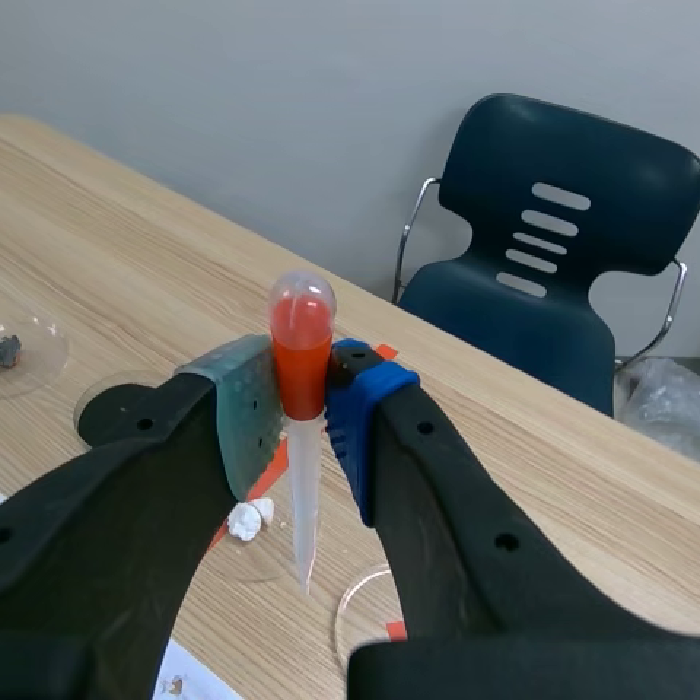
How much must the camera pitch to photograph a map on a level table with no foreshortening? ~47 deg
